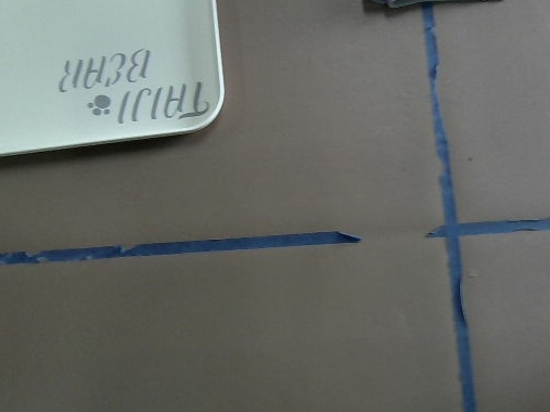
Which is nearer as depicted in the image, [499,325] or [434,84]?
[499,325]

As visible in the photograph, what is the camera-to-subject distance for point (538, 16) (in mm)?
428

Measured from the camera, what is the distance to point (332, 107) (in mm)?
426

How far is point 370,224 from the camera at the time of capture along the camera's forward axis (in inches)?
16.07

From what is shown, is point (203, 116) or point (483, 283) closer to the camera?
point (483, 283)

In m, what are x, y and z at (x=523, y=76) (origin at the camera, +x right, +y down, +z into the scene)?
(0.212, -0.111, 0.421)

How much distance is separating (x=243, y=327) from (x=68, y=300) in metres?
0.14

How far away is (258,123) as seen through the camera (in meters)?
0.43

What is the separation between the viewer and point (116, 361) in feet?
1.32

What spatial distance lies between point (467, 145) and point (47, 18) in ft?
1.27

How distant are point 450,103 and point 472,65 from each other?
0.131 feet

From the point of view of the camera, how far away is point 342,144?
420 millimetres

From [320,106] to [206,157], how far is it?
0.349 ft

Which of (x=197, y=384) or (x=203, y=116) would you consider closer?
(x=197, y=384)

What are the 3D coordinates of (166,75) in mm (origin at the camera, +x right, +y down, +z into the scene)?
(-95, -115, 437)

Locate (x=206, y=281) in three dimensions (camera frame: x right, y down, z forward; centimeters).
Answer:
(-5.5, 6.1, 40.8)

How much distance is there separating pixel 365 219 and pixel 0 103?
333mm

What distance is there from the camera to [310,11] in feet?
1.45

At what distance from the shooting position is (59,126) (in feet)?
1.43

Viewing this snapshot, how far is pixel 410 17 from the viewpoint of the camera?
0.43 m

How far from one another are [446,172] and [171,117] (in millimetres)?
236
